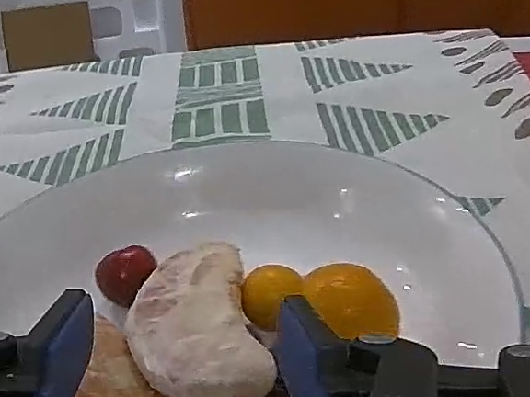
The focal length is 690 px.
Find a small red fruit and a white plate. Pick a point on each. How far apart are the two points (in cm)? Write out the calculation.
Small red fruit: at (128, 267), depth ≈ 25.8 cm
White plate: at (302, 205), depth ≈ 28.0 cm
Offset across the image ≈ 7.3 cm
Depth offset = 28.0 - 25.8 = 2.2 cm
Straight-line distance = √(offset across the image² + depth offset²) = √(7.3² + 2.2²) = 7.6 cm
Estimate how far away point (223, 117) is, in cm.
40.5
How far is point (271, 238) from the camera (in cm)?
27.9
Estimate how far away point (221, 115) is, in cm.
40.8
